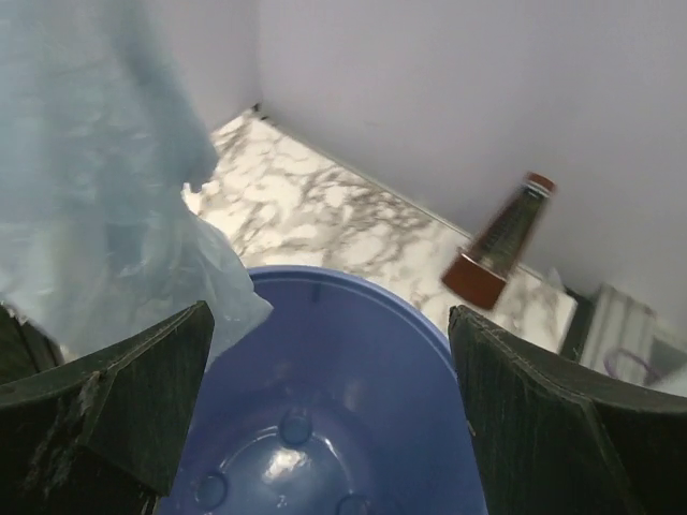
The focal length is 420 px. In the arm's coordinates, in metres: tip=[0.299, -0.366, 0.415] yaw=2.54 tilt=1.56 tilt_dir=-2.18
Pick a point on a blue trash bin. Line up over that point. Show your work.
Blue trash bin: pixel (330, 415)
Going straight down, the gripper lands at: (280, 506)
Offset right in the picture ≈ 0.048 m
Offset up in the picture ≈ 0.090 m
Picture right, in the arm's axes = (cos(yaw), sin(yaw)) = (cos(2.54), sin(2.54)) = (-0.824, 0.566)
Picture up, in the arm's axes = (-sin(yaw), cos(yaw)) = (-0.566, -0.824)
Move = offset right × picture right + offset up × picture up = 0.048 × (-0.824, 0.566) + 0.090 × (-0.566, -0.824) = (-0.090, -0.047) m
Goal = tip + move = (0.299, -0.366) + (-0.090, -0.047) = (0.209, -0.413) m
Distance to move = √((-0.090)² + (-0.047)²) = 0.102 m
Lined up before the move (within 0.02 m)? 0.102 ≥ 0.02, so no
